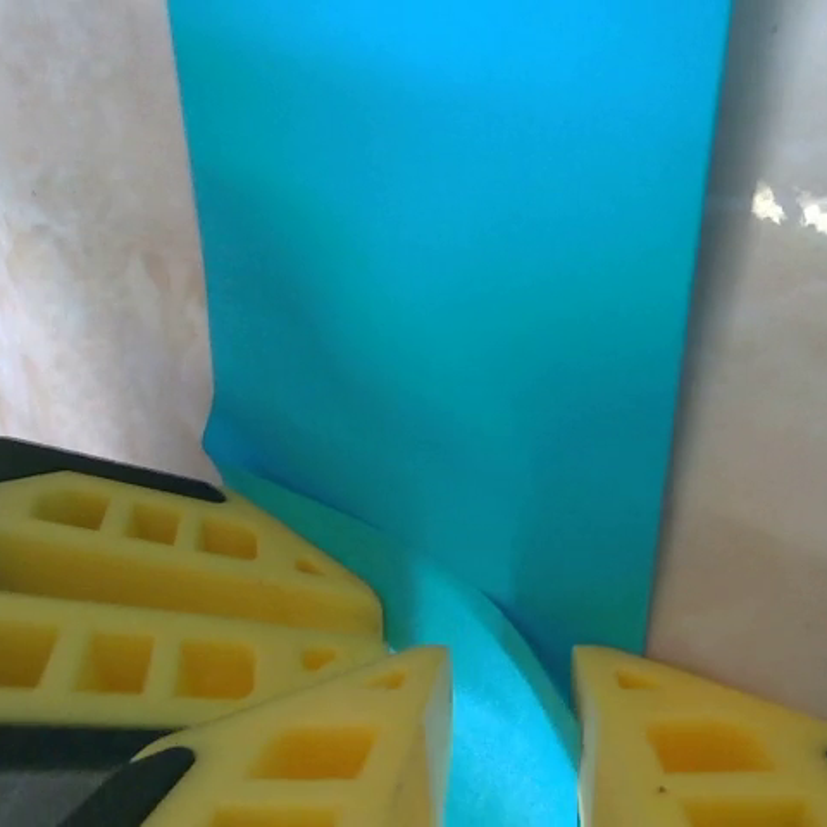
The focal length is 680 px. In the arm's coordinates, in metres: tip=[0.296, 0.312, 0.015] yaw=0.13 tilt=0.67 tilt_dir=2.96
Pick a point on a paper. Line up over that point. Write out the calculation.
Paper: at (457, 293)
Spot straight below the gripper: (513, 676)
Error right in the image ≈ -0.010 m
Error up in the image ≈ 0.052 m
Image right, in the arm's axes = (cos(yaw), sin(yaw)) = (cos(0.13), sin(0.13)) = (0.992, 0.130)
Image up, in the arm's axes = (-sin(yaw), cos(yaw)) = (-0.130, 0.992)
Move = error right × image right + error up × image up = -0.010 × (0.992, 0.130) + 0.052 × (-0.130, 0.992) = (-0.017, 0.050) m
New position = tip + move = (0.296, 0.312) + (-0.017, 0.050) = (0.279, 0.362) m
Distance to move = √((-0.017)² + 0.050²) = 0.053 m
Lined up to begin with (within 0.02 m)? 0.053 ≥ 0.02, so no
